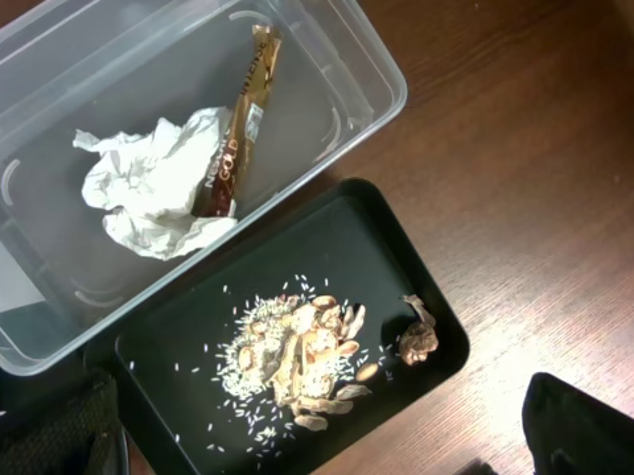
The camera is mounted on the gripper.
Depth of the surface at (266, 155) from the viewer?
=> About 38.3 centimetres from the camera.
The surface at (325, 219) is how far from the camera?
=> Depth: 38.7 centimetres.
Does the surface at (453, 242) fall at a range of less than 60 centimetres from the camera?
=> yes
Could you tell me how far apart the surface at (506, 56) and the surface at (346, 61) really are?
=> That's roughly 16.5 centimetres.
From the camera, how far is the surface at (346, 61)?
=> The depth is 37.6 centimetres.
